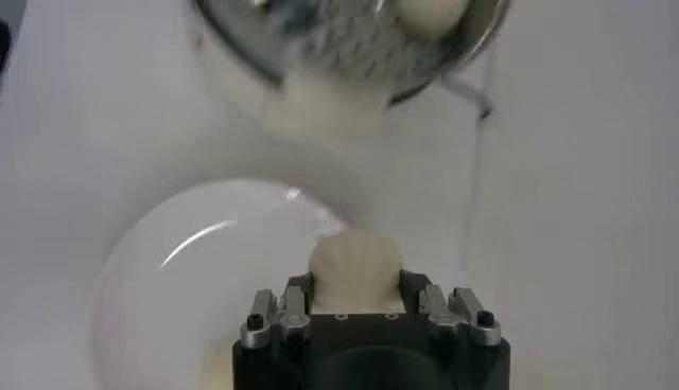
Euclidean the plate near (170, 286)–point (250, 187) = 5.6 inches
deeper object, point (630, 233) vs the plate near (170, 286) = Point (630, 233)
point (180, 37) distance from lens = 16.0 inches
depth reading for point (434, 275) = 20.6 inches
point (250, 187) depth value = 15.9 inches
